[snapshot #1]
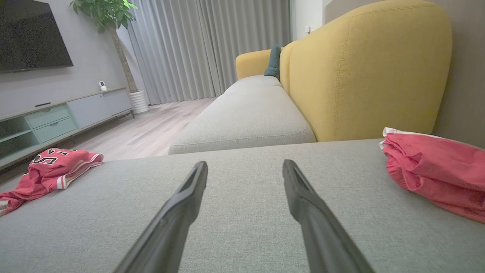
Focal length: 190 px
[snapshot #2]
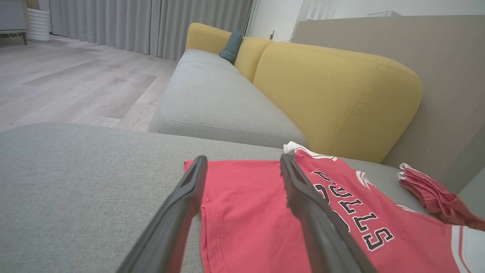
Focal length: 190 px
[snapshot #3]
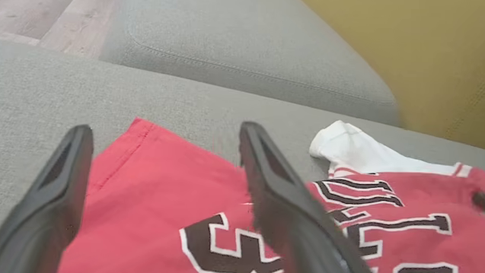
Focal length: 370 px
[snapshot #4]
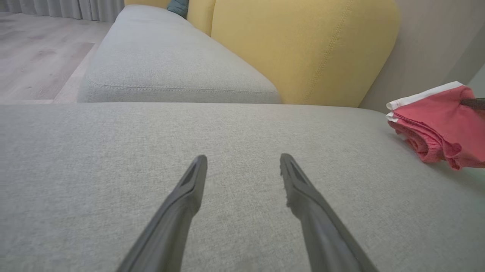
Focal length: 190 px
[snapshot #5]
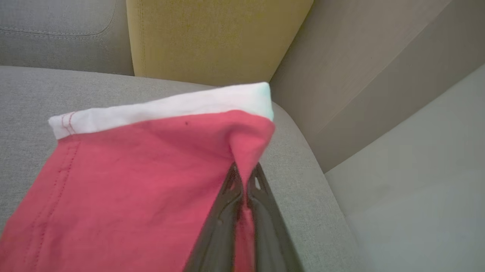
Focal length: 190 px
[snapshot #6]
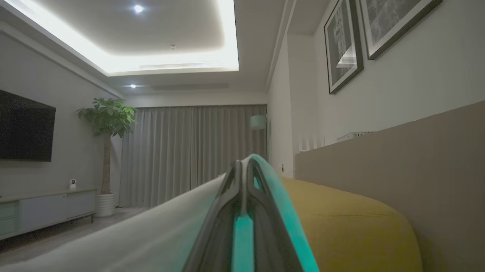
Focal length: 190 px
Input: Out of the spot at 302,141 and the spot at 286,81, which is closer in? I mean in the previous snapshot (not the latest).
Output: The spot at 302,141.
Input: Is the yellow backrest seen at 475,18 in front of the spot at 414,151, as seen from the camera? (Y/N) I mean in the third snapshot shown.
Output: N.
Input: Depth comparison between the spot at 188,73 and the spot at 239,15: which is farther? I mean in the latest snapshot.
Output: The spot at 188,73.
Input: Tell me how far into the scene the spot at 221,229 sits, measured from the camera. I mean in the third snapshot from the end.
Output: Around 5.5 inches.
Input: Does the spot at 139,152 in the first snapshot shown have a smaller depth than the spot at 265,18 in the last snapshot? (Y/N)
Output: Y.
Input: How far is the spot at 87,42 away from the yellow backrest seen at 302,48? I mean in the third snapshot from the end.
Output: Around 82.2 inches.
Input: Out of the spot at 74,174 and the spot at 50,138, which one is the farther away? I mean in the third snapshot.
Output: The spot at 50,138.
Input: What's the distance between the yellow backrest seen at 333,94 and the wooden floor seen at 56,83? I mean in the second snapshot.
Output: Around 71.7 inches.
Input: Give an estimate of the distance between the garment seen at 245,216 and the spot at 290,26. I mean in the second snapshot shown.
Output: Around 78.4 inches.
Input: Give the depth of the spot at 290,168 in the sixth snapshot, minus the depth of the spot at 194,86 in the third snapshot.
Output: 57.1 inches.
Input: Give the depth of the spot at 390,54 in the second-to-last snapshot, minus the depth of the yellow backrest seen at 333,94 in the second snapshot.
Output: -16.6 inches.
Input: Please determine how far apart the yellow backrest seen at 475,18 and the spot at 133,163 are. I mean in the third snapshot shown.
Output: Around 26.9 inches.
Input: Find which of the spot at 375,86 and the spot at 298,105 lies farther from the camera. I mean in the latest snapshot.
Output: The spot at 298,105.
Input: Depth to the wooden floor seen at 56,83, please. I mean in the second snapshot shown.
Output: Around 50.7 inches.
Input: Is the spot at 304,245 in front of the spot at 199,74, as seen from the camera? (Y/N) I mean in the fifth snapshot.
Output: Y.
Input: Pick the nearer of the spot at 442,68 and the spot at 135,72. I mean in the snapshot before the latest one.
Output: The spot at 442,68.
